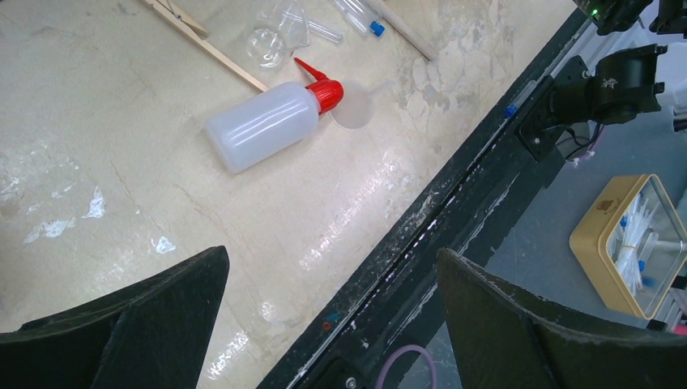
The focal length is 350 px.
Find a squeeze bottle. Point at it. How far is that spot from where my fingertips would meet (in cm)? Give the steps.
Where the fingertips would meet: pixel (330, 254), depth ~ 14.8 cm
Squeeze bottle: pixel (261, 126), depth ~ 33.7 cm
Ahead = object depth - fingertip depth = 33.7 - 14.8 = 18.9 cm
Right of the fingertips ~ -7.6 cm
Down from the fingertips ~ -9.2 cm
Total distance = sqrt(ahead**2 + right**2 + down**2) = sqrt(18.9**2 + (-7.6)**2 + (-9.2)**2) = 22.4 cm
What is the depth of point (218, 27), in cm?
37.0
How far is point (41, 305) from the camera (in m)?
0.311
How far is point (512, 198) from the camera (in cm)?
53.1
